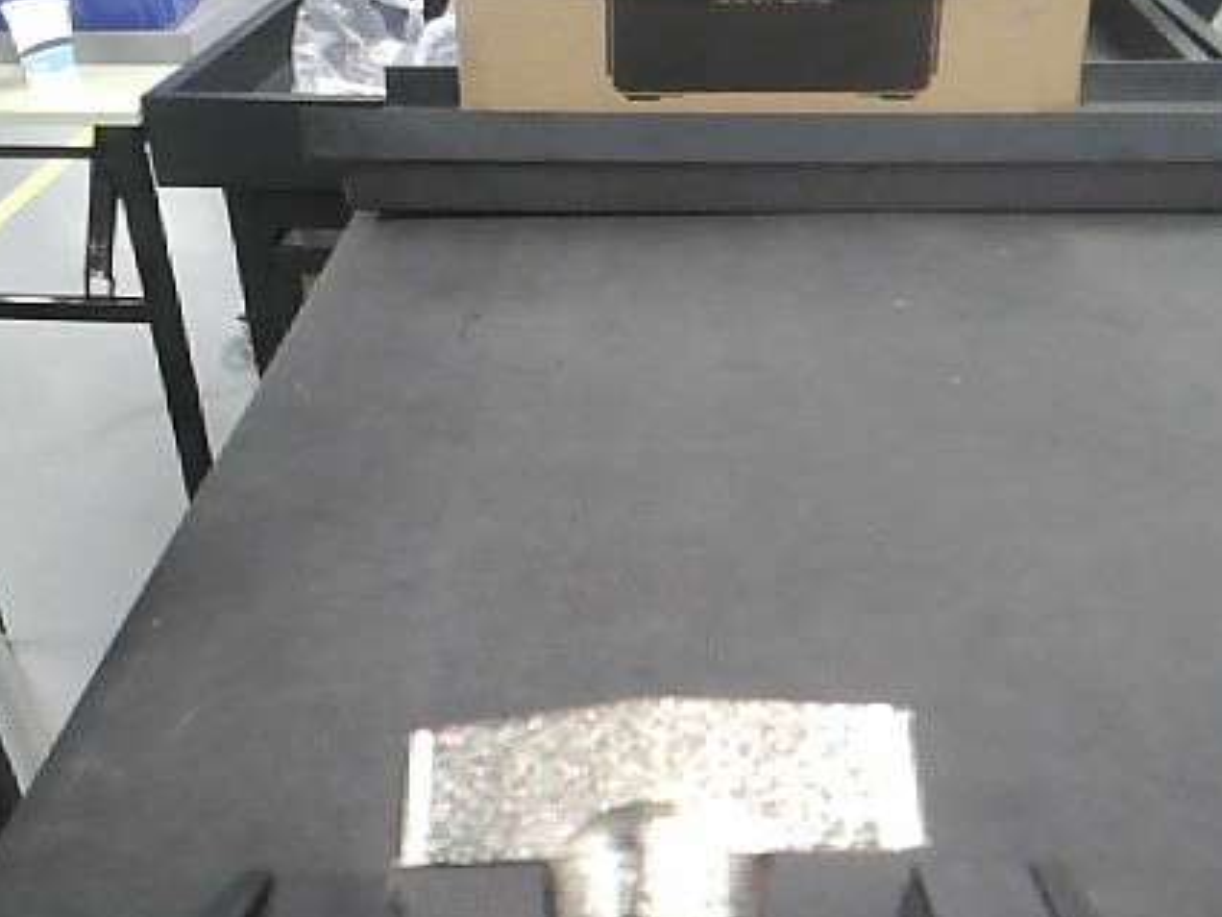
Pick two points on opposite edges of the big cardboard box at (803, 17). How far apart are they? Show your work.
Real size ≈ 43.5 cm
Edge pixels: (462, 17), (1085, 17)
Apparent size = 1085 − 462 = 623 px
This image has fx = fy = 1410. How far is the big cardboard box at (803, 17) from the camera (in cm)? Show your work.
Distance from the camera = focal length × real size ÷ apparent size = 1410 × 43.5 ÷ 623 = 98.5 cm
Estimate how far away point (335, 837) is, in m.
0.523
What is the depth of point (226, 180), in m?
1.439
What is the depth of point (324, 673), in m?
0.611
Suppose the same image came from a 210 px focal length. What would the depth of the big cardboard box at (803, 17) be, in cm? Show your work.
Distance from the camera = focal length × real size ÷ apparent size = 210 × 43.5 ÷ 623 = 14.7 cm
